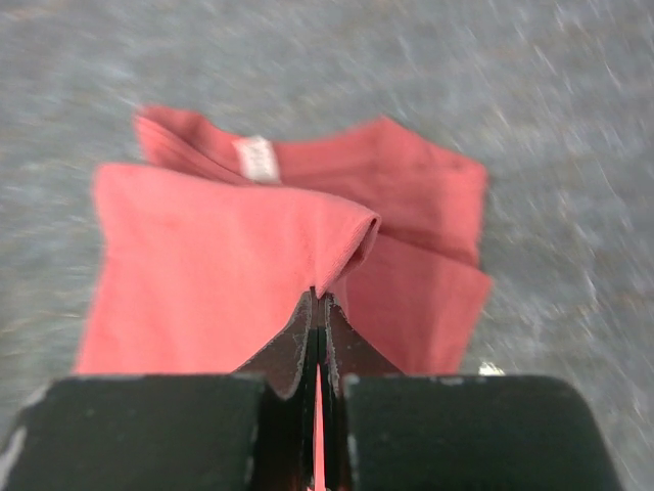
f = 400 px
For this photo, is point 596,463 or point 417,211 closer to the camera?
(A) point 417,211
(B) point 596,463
B
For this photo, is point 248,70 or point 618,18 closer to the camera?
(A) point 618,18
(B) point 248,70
A
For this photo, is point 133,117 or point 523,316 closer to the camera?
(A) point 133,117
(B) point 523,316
B
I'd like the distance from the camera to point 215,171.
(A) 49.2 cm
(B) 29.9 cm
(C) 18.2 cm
B
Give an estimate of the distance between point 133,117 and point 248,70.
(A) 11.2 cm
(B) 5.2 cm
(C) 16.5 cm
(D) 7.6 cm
A
